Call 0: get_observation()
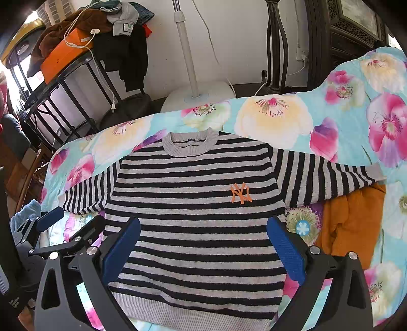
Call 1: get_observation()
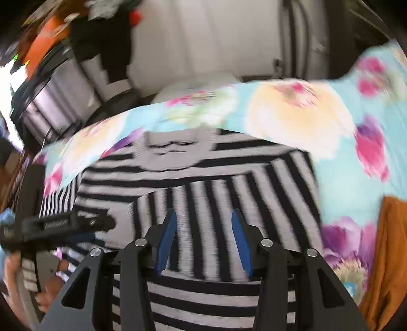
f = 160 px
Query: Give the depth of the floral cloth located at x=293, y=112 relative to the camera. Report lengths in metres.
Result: 0.226m
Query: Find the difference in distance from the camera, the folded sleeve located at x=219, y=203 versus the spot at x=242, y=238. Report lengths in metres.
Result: 0.097m
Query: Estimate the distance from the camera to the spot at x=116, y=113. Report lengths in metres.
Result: 0.502m
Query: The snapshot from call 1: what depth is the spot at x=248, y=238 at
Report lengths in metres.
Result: 0.082m
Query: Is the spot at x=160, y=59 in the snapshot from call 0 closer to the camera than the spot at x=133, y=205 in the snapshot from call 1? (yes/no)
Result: no
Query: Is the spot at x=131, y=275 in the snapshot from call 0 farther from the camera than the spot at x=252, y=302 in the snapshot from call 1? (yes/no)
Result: yes
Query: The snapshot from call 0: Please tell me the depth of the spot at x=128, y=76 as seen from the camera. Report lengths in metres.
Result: 0.495m
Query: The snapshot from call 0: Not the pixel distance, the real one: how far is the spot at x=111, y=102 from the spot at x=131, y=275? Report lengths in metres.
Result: 0.941m
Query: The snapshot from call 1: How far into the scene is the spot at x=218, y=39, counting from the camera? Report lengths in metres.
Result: 0.474m
